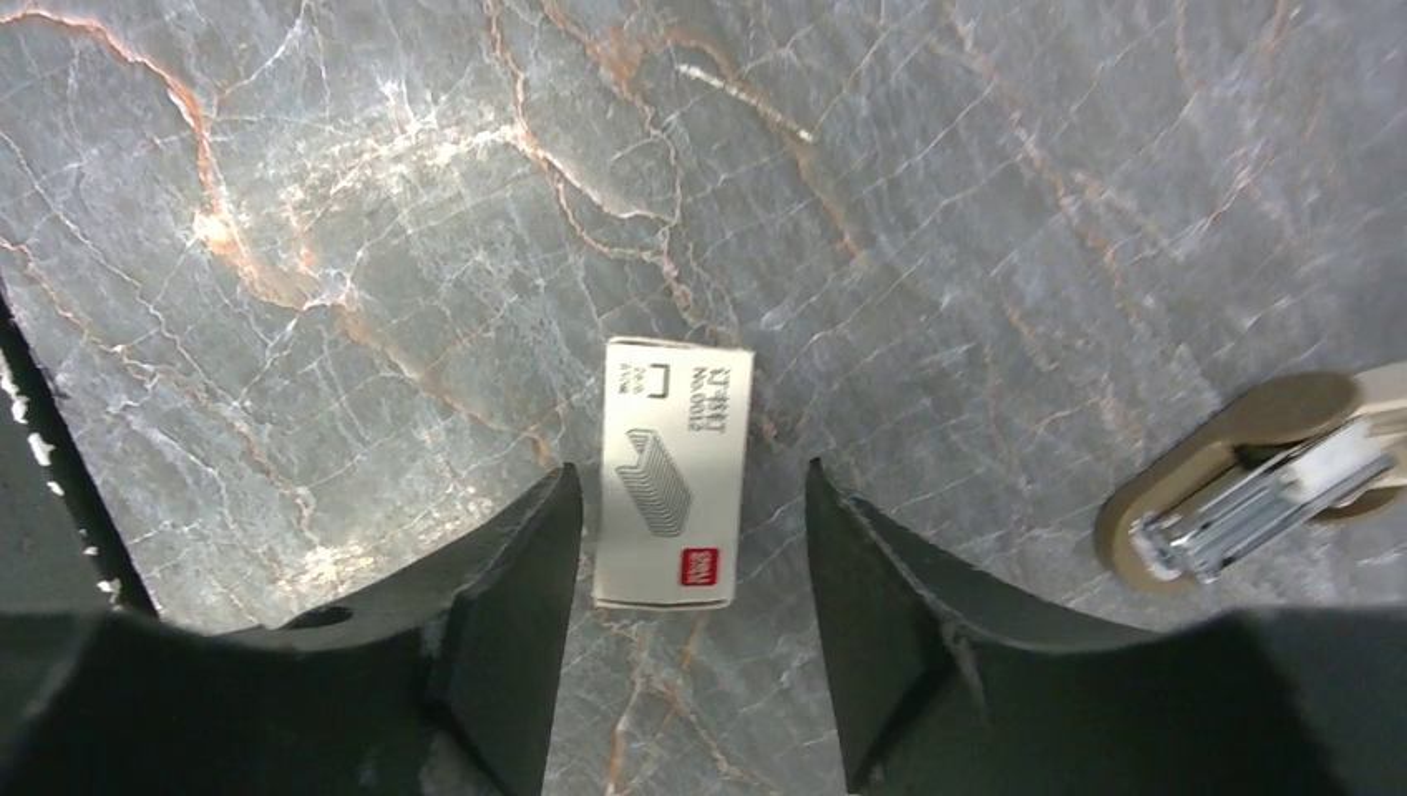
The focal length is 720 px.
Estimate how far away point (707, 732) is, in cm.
17.5
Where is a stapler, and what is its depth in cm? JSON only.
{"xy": [1253, 490], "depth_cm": 16.4}
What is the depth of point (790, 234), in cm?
16.2
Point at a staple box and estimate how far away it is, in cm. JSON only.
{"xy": [674, 451], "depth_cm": 15.1}
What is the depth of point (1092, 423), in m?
0.18
